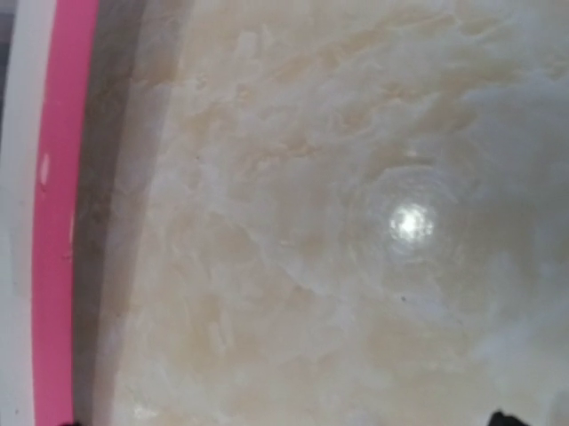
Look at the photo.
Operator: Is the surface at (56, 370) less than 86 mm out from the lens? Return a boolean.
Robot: False
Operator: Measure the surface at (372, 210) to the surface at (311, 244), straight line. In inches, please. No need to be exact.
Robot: 1 in.
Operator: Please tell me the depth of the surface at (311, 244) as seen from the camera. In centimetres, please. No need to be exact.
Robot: 18 cm.
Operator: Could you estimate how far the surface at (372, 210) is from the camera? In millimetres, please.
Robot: 173 mm.
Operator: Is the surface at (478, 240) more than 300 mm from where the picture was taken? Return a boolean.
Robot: False
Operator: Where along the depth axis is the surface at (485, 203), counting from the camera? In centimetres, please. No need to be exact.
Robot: 15 cm.
